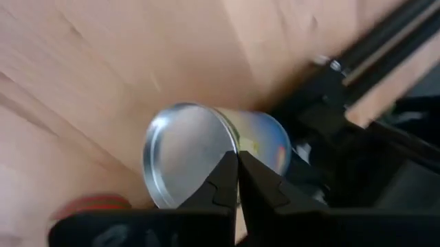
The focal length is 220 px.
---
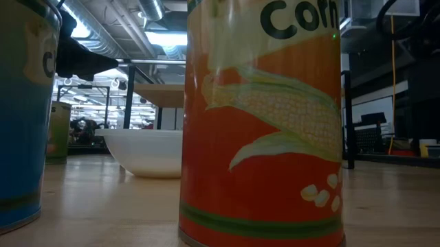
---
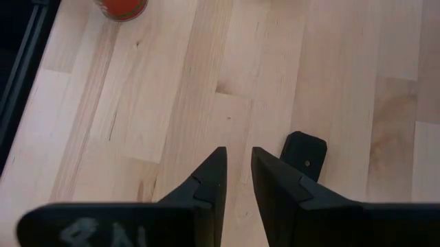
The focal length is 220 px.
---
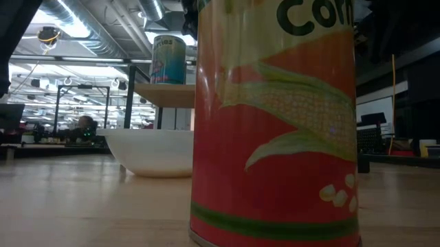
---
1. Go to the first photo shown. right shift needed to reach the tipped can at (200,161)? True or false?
false
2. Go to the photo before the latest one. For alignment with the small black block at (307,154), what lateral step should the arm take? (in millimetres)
To line the gripper up with the small black block at (307,154), it needs to move 83 millimetres right.
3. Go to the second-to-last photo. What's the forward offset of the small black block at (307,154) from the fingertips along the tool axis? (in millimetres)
The along-axis distance from the fingertips to the small black block at (307,154) works out to 112 millimetres.
